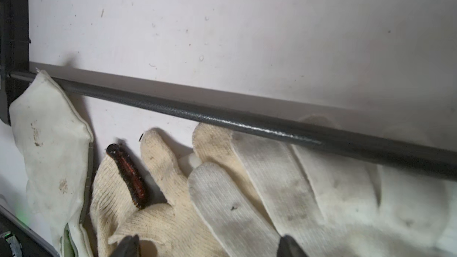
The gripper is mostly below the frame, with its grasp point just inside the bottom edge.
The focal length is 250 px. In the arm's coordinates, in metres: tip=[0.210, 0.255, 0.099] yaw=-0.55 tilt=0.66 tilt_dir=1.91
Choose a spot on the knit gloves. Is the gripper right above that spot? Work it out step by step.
Knit gloves: pixel (233, 223)
Going straight down, the gripper lands at: (265, 185)
Offset right in the picture ≈ -0.017 m
Offset up in the picture ≈ -0.023 m
Picture right, in the arm's axes = (cos(yaw), sin(yaw)) = (cos(-0.55), sin(-0.55)) = (0.853, -0.523)
Picture up, in the arm's axes = (-sin(yaw), cos(yaw)) = (0.523, 0.853)
Move = offset right * picture right + offset up * picture up = -0.017 * (0.853, -0.523) + (-0.023) * (0.523, 0.853) = (-0.027, -0.011) m
Goal = tip + move = (0.210, 0.255) + (-0.027, -0.011) = (0.183, 0.244) m
Length of the move = sqrt((-0.027)^2 + (-0.011)^2) = 0.029 m
Lined up (within 0.02 m)? 0.029 >= 0.02, so no
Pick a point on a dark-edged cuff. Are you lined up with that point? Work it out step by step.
Dark-edged cuff: pixel (128, 173)
Going straight down, the gripper lands at: (265, 185)
Offset right in the picture ≈ -0.132 m
Offset up in the picture ≈ -0.019 m (measured in the arm's xy plane; from this camera angle, the point appears above the landing spot)
Picture right, in the arm's axes = (cos(yaw), sin(yaw)) = (cos(-0.55), sin(-0.55)) = (0.853, -0.523)
Picture up, in the arm's axes = (-sin(yaw), cos(yaw)) = (0.523, 0.853)
Move = offset right * picture right + offset up * picture up = -0.132 * (0.853, -0.523) + (-0.019) * (0.523, 0.853) = (-0.123, 0.053) m
Goal = tip + move = (0.210, 0.255) + (-0.123, 0.053) = (0.087, 0.308) m
Length of the move = sqrt((-0.123)^2 + 0.053^2) = 0.134 m
Lined up (within 0.02 m)? 0.134 >= 0.02, so no
